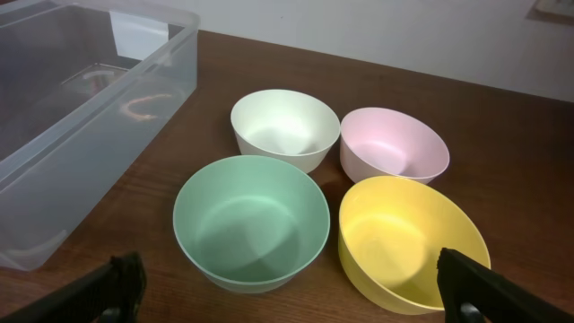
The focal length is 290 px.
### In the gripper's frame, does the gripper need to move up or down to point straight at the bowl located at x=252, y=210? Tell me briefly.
It's down in the gripper's frame.

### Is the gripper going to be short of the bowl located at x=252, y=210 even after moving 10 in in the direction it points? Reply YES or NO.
NO

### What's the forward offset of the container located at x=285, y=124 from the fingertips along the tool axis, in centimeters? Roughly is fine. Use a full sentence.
Counting only the direction the gripper points, the container located at x=285, y=124 is ahead of the jaw tips by 29 cm.

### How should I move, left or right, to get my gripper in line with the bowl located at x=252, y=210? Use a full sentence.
In this image, the bowl located at x=252, y=210 sits on the gripper's left.

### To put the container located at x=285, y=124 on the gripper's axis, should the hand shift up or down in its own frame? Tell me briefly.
It's down in the gripper's frame.

